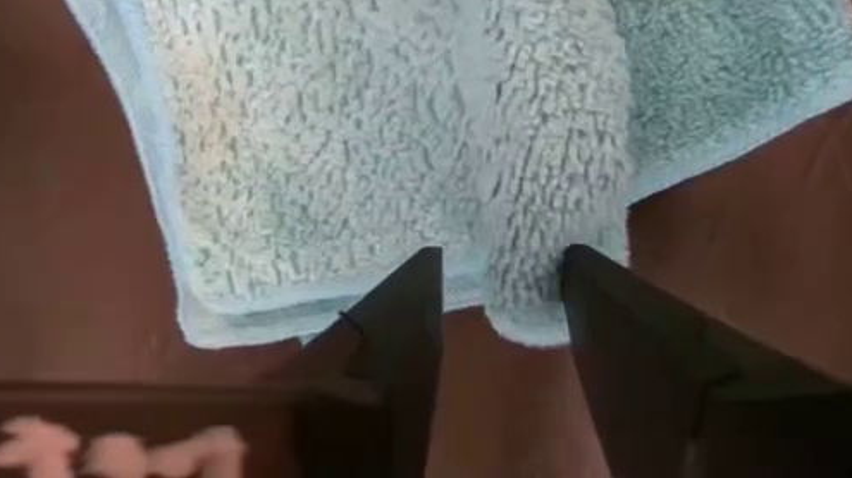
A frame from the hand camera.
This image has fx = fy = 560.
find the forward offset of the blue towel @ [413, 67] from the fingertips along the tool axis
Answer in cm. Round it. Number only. 4
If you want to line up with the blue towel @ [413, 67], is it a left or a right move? left
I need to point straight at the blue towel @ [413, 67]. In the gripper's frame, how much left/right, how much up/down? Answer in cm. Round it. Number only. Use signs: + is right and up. [-2, 3]
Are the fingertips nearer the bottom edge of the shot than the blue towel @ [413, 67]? yes
